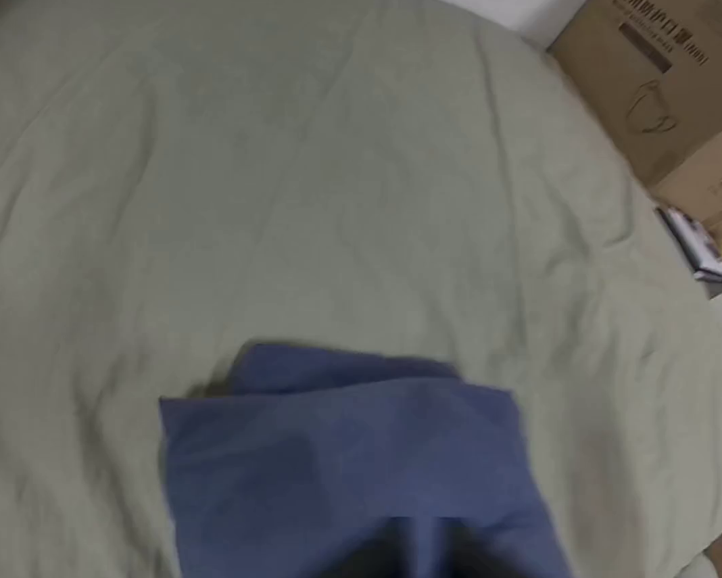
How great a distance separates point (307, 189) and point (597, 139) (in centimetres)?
63.1

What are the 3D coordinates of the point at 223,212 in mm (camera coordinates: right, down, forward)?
(-105, -60, 282)

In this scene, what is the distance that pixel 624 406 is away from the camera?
0.301m

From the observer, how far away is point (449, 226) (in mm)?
343

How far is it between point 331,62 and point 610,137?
62.0 cm

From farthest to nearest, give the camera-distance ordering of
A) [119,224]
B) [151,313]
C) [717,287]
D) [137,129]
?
[717,287], [137,129], [119,224], [151,313]

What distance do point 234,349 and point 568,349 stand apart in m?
0.281

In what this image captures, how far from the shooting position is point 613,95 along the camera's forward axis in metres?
0.699

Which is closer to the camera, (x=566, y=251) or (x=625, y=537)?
(x=625, y=537)

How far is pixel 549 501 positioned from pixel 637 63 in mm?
924

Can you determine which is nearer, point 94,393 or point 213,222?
point 94,393

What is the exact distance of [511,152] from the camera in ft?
1.499

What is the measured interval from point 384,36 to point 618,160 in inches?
19.55

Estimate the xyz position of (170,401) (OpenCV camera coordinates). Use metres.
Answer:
(-0.100, 0.053, 0.179)

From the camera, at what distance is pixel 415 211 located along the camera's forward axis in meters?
0.340

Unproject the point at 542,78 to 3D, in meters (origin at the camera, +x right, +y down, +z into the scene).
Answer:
(0.368, -0.482, 0.708)

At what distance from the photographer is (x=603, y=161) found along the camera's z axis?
22.84 inches

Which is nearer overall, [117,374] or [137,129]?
[117,374]

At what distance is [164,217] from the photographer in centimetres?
26.6

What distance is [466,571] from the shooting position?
0.066 m

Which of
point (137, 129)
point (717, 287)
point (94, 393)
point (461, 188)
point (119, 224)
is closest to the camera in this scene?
point (94, 393)

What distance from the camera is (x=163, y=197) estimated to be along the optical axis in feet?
0.901

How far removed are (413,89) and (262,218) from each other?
0.302 meters
